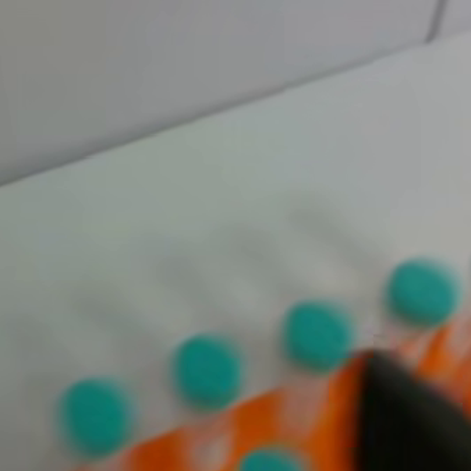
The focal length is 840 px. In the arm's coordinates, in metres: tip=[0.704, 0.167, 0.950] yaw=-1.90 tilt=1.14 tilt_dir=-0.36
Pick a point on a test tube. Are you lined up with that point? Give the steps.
Test tube: at (95, 424)
Going straight down, the gripper lands: below the image
Gap right in the image ≈ -0.001 m
Gap up in the image ≈ 0.050 m
Image right, in the arm's axes = (cos(yaw), sin(yaw)) = (cos(-1.90), sin(-1.90)) = (-0.323, -0.946)
Image up, in the arm's axes = (-sin(yaw), cos(yaw)) = (0.946, -0.323)
Move = gap right · image right + gap up · image up = -0.001 · (-0.323, -0.946) + 0.050 · (0.946, -0.323) = (0.048, -0.015) m
New position = tip + move = (0.704, 0.167) + (0.048, -0.015) = (0.752, 0.152) m
Distance to move = √(0.048² + (-0.015)²) = 0.050 m
Lined up (within 0.02 m)? 0.050 ≥ 0.02, so no
